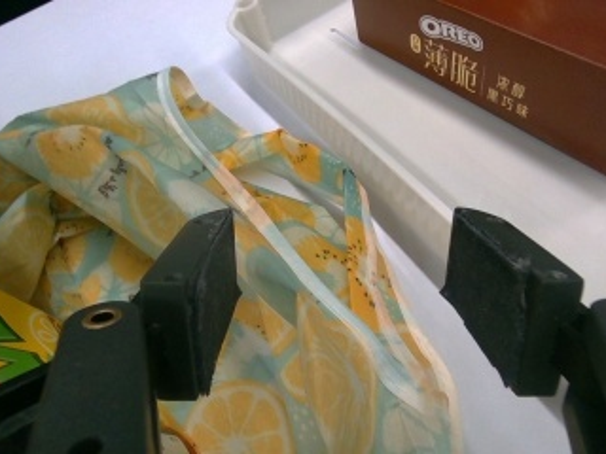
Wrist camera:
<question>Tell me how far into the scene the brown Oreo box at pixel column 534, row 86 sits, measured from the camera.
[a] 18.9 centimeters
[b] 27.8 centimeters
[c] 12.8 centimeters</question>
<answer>a</answer>
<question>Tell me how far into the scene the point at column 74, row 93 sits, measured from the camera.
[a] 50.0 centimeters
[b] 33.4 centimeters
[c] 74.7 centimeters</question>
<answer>b</answer>
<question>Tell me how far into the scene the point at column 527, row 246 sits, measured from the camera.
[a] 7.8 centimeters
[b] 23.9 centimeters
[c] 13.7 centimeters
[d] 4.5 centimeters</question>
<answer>a</answer>
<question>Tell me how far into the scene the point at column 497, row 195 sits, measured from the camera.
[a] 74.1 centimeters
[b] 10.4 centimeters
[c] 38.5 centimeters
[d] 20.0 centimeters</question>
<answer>d</answer>
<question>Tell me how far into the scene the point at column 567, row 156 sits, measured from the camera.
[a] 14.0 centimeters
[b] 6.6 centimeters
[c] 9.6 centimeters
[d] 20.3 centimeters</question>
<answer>d</answer>
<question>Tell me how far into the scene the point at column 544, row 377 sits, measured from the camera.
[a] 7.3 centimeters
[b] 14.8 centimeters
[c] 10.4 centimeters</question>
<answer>a</answer>
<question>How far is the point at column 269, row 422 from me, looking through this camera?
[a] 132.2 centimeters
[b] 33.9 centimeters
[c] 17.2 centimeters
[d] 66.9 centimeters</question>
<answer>c</answer>
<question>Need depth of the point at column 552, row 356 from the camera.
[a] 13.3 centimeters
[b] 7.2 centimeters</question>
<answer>b</answer>
